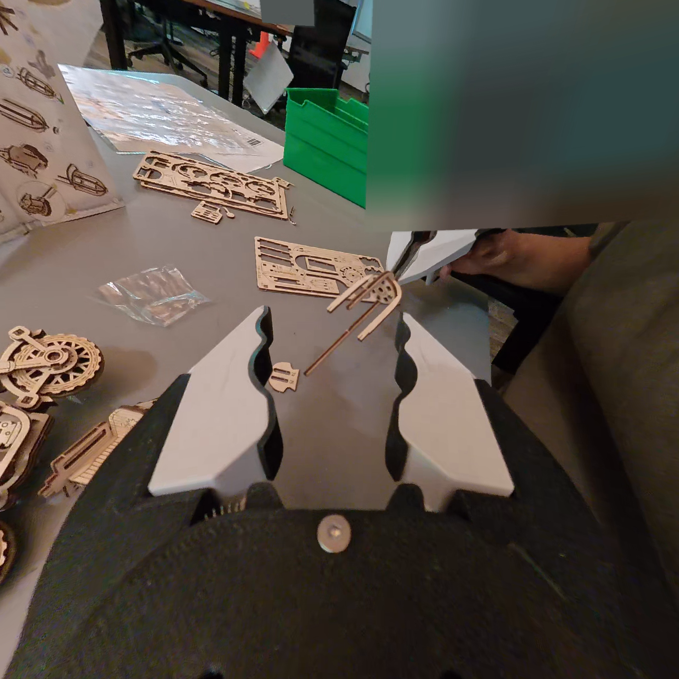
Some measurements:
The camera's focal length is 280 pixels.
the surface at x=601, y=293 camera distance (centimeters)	22
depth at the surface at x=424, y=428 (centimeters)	7
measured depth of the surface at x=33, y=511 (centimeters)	13
